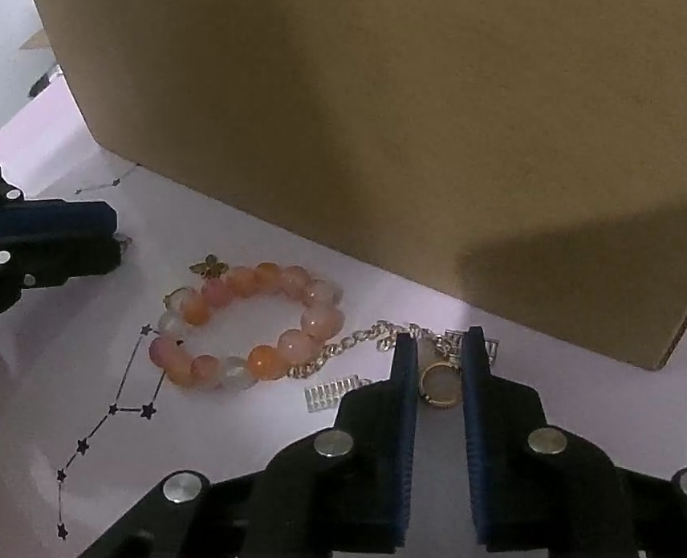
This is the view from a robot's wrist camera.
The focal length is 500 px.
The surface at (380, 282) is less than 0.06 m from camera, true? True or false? false
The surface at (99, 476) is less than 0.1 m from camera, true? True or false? false
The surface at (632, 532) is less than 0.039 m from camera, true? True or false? false
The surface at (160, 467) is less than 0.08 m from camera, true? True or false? false
